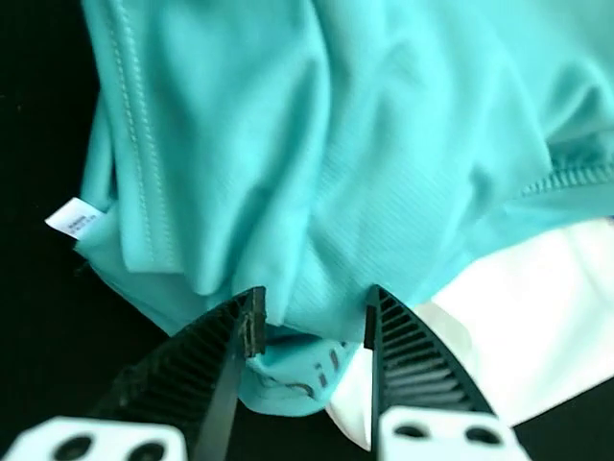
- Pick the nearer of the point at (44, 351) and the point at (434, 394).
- the point at (434, 394)
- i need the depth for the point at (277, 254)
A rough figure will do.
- 13 cm
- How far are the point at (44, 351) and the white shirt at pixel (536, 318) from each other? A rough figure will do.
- 23 cm
